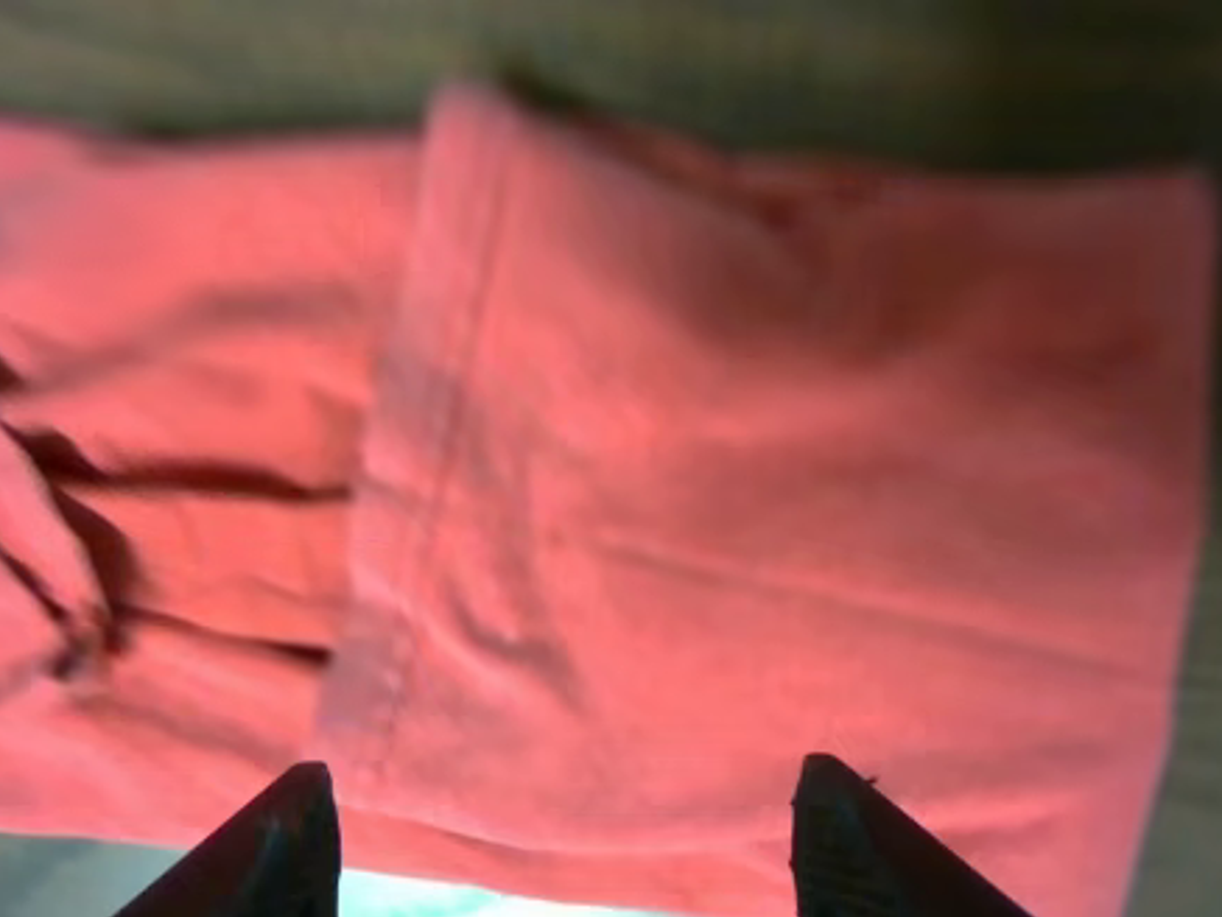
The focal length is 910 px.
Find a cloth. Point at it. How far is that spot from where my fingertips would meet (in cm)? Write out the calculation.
Where the fingertips would meet: at (557, 832), depth ≈ 9.5 cm
Cloth: at (515, 459), depth ≈ 20.9 cm
Ahead = object depth - fingertip depth = 20.9 - 9.5 = 11.4 cm
Right of the fingertips ≈ -1.0 cm
Down from the fingertips ≈ -4.4 cm
Distance = √(ahead² + right² + down²) = √(11.4² + (-1.0)² + (-4.4)²) = 12.3 cm
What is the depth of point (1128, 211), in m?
0.207
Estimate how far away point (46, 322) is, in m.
0.217
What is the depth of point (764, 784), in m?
0.209
